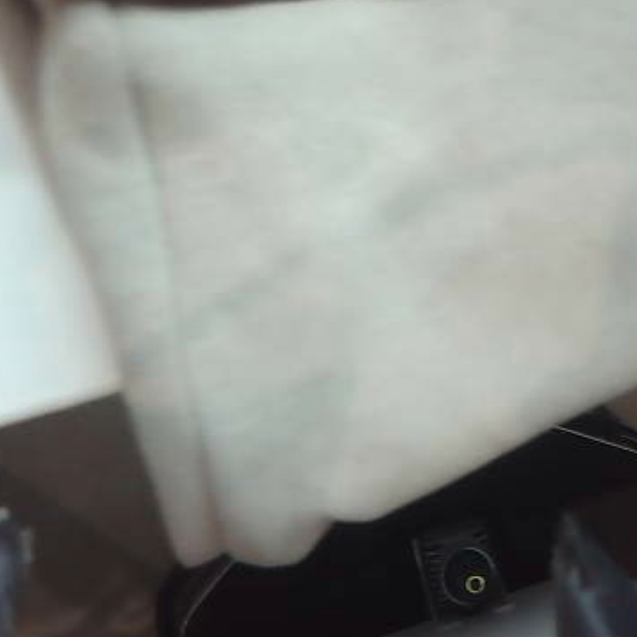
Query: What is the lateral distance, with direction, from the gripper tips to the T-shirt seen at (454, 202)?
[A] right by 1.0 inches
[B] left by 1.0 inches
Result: [A]
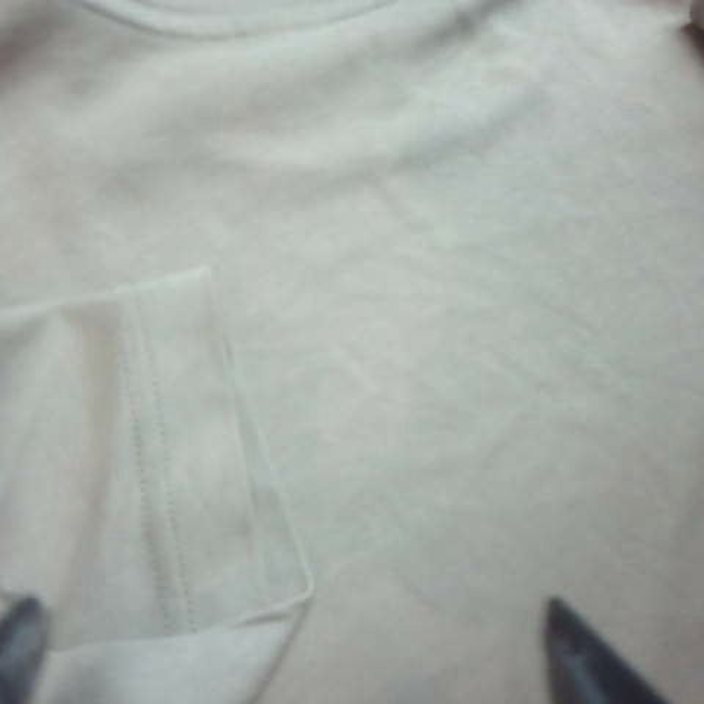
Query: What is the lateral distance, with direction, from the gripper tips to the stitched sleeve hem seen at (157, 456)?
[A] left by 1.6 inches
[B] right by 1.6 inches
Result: [A]
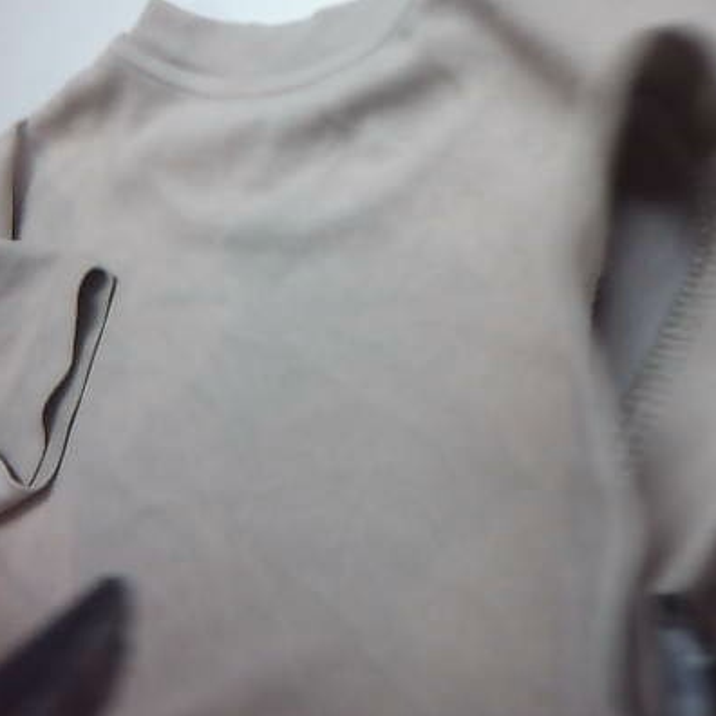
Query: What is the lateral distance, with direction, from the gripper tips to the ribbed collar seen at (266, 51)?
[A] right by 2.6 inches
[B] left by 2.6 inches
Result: [B]
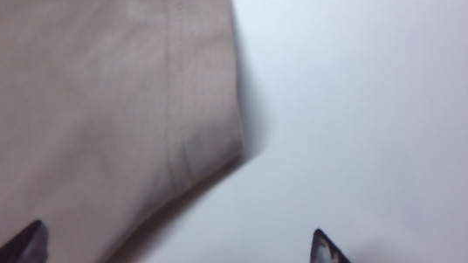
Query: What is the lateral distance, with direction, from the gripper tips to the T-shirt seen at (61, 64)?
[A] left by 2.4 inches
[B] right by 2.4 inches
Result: [A]
